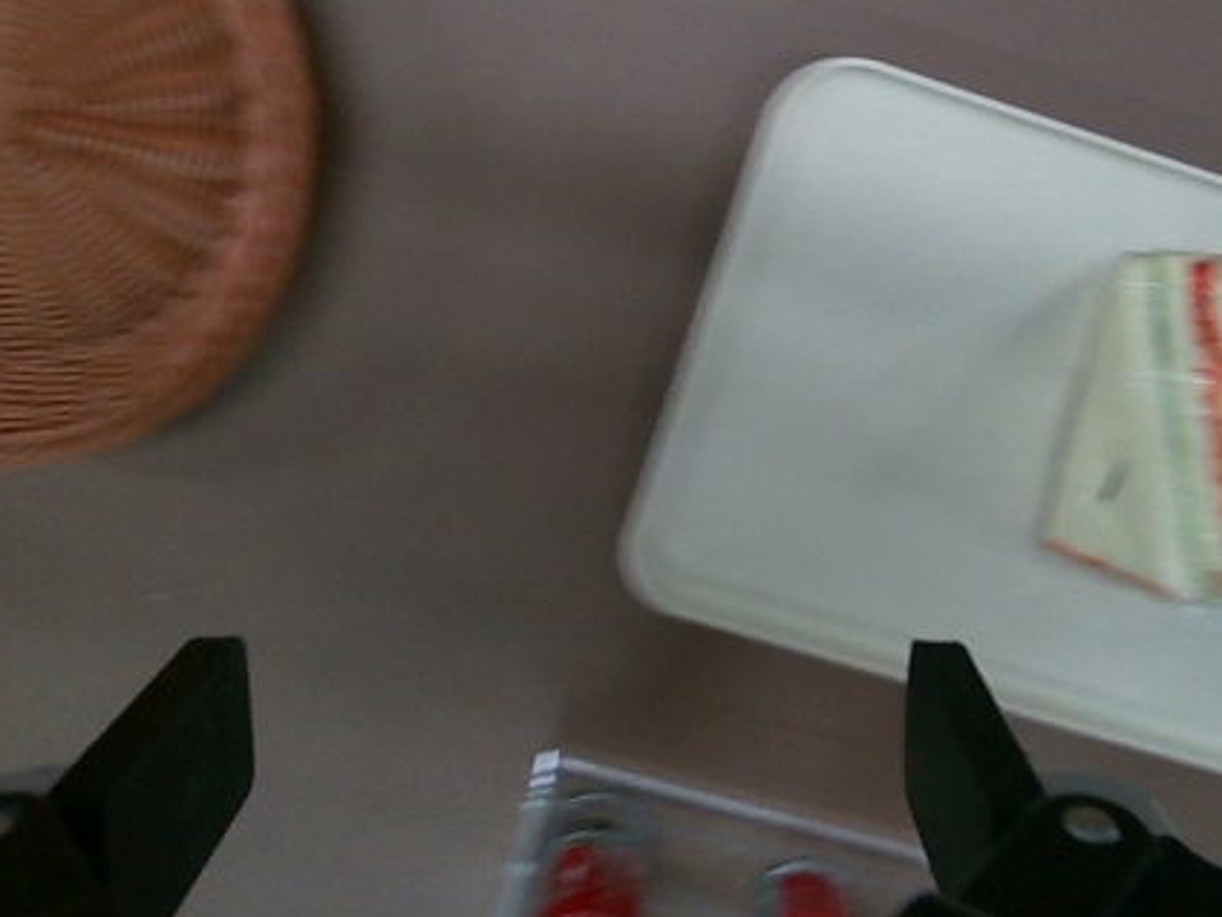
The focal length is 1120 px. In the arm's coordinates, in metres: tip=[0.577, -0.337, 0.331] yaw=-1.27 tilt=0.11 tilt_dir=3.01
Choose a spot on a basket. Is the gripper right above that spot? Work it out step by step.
Basket: at (33, 105)
Going straight down, the gripper lands at: (671, 218)
Error right in the picture ≈ -0.262 m
Error up in the picture ≈ 0.052 m
Picture right, in the arm's axes = (cos(yaw), sin(yaw)) = (cos(-1.27), sin(-1.27)) = (0.296, -0.955)
Picture up, in the arm's axes = (-sin(yaw), cos(yaw)) = (0.955, 0.296)
Move = error right × picture right + error up × picture up = -0.262 × (0.296, -0.955) + 0.052 × (0.955, 0.296) = (-0.028, 0.266) m
New position = tip + move = (0.577, -0.337) + (-0.028, 0.266) = (0.549, -0.071) m
Distance to move = √((-0.028)² + 0.266²) = 0.267 m
Lined up (within 0.02 m)? 0.267 ≥ 0.02, so no
